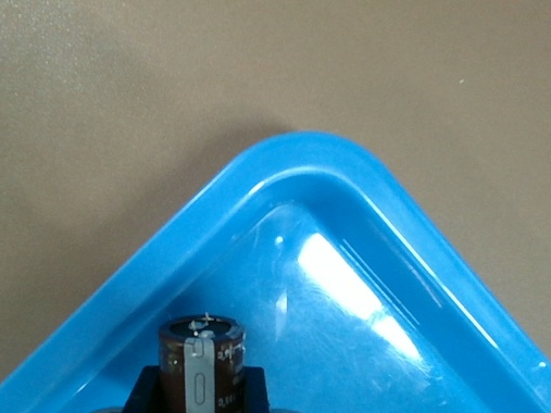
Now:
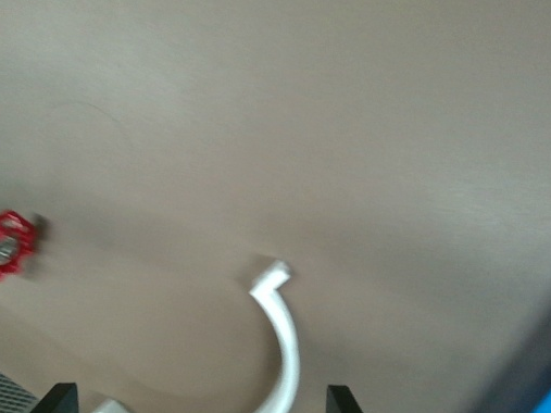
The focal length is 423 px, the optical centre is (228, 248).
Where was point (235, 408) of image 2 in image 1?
out of view
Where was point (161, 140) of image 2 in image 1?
out of view
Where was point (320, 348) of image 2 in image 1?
out of view
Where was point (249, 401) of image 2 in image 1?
out of view
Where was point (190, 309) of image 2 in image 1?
out of view
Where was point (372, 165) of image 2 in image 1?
out of view
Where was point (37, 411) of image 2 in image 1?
on the gripper
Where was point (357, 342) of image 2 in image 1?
out of view
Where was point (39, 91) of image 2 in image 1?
out of view
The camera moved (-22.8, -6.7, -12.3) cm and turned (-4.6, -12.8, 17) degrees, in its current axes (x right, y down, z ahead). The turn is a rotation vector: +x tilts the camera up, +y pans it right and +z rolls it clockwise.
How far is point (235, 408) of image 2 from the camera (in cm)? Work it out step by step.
In image 1: out of view, so can't triangulate
Estimated depth ≈ 32.8 cm
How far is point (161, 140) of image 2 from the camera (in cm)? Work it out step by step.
In image 1: out of view, so can't triangulate
Estimated depth ≈ 29.0 cm
